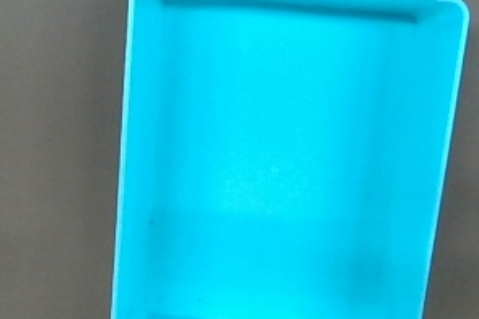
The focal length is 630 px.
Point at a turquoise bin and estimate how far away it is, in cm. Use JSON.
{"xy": [290, 104], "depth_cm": 55.3}
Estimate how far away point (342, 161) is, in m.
0.56
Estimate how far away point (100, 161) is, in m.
0.57
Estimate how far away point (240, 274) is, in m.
0.58
